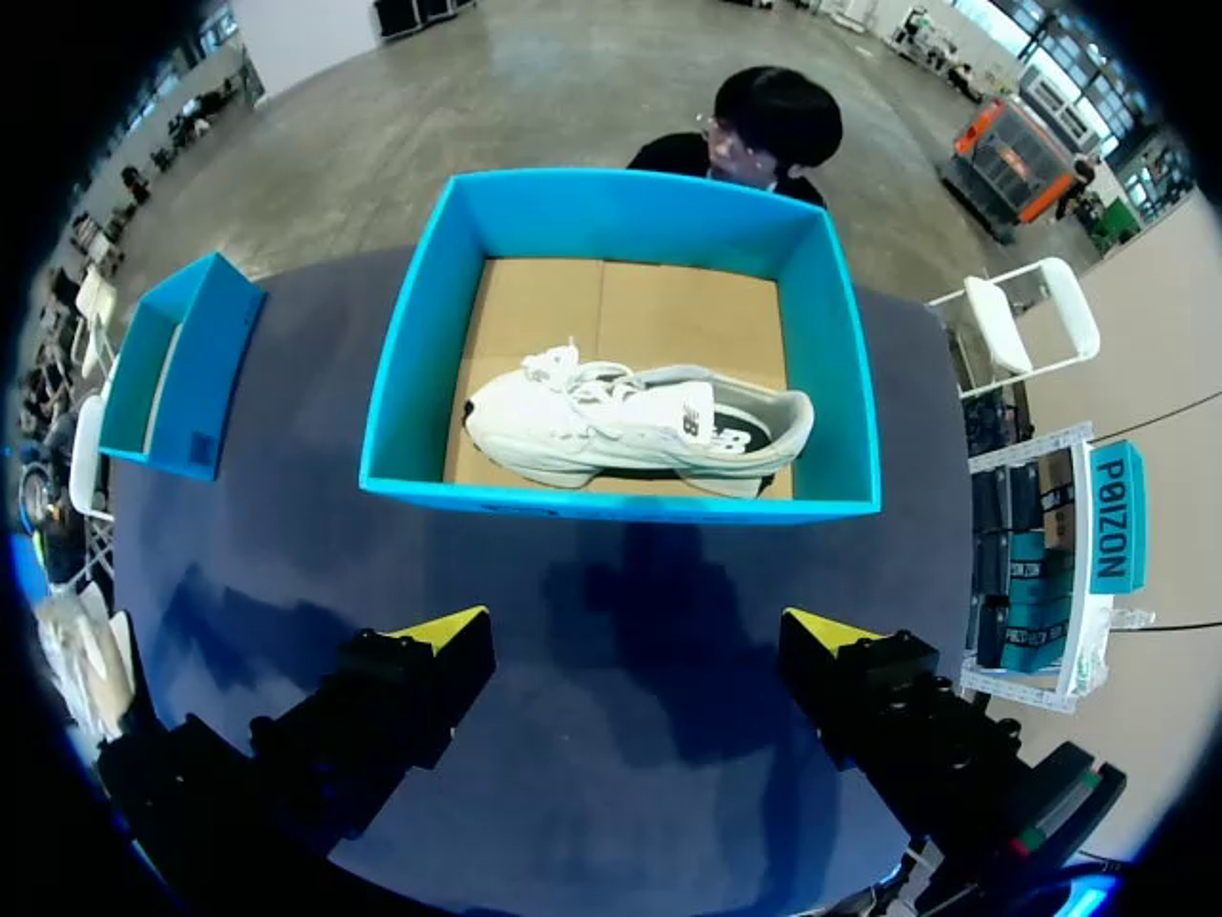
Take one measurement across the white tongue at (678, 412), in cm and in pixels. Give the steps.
Actual size ≈ 6.8 cm
Opposite edges: (621, 412), (713, 412)
Size in pixels = 713 - 621 = 92 px
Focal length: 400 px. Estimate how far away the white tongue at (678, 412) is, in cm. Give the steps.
Depth = focal length * actual size / size in pixels = 400 * 6.8 / 92 = 29.6 cm
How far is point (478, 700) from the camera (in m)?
0.332
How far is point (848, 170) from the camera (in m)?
1.613
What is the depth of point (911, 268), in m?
1.502
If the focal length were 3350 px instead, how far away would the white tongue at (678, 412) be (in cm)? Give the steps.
Depth = focal length * actual size / size in pixels = 3350 * 6.8 / 92 = 247.6 cm
